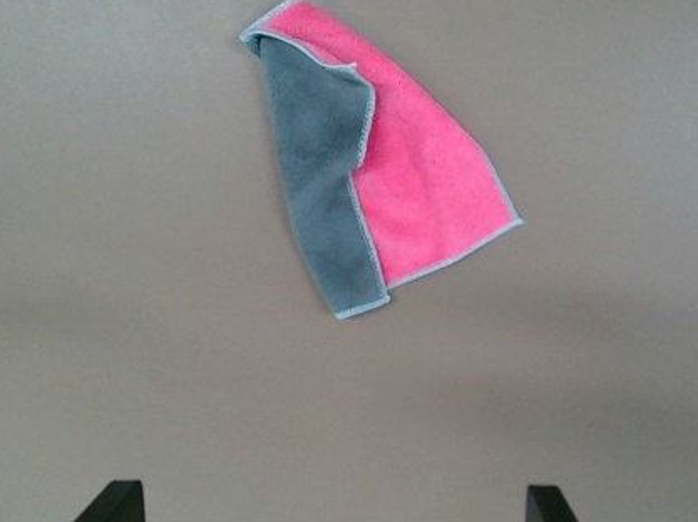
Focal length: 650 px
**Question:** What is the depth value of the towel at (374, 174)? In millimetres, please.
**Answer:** Approximately 516 millimeters.

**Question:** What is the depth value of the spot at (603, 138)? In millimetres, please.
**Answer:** Approximately 500 millimeters.

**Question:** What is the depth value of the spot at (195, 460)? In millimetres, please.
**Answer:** Approximately 578 millimeters.

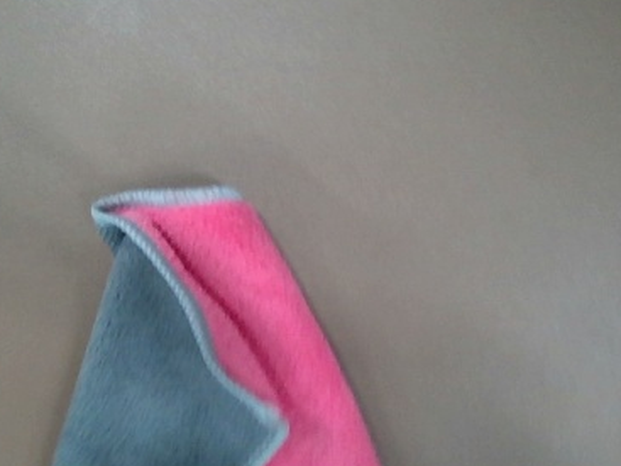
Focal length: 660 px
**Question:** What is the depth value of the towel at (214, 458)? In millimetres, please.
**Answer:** Approximately 242 millimeters.

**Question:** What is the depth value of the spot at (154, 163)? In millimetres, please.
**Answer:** Approximately 250 millimeters.

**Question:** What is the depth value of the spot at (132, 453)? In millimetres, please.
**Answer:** Approximately 244 millimeters.

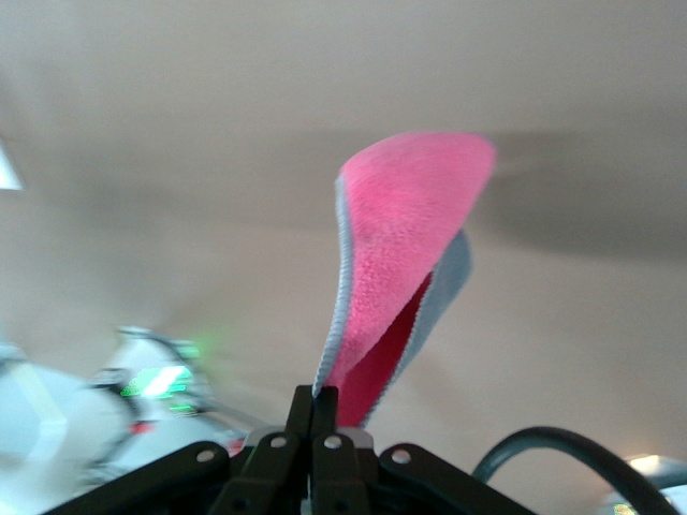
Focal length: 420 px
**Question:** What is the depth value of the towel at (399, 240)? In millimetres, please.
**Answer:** Approximately 179 millimeters.

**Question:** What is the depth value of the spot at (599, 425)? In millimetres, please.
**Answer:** Approximately 594 millimeters.

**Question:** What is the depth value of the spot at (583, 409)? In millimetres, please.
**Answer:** Approximately 592 millimeters.

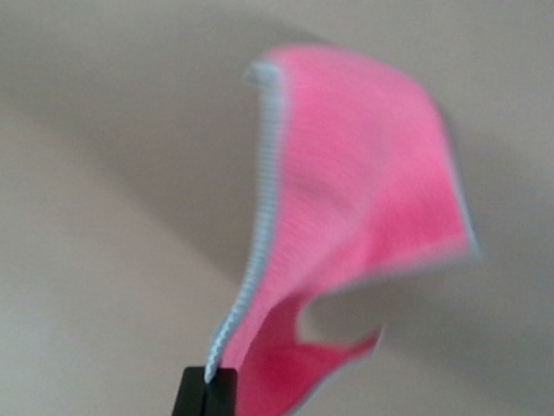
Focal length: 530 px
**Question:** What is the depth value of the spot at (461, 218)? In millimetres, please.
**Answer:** Approximately 354 millimeters.

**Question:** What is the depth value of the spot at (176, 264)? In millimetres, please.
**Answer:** Approximately 405 millimeters.

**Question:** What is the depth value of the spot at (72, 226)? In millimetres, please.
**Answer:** Approximately 409 millimeters.

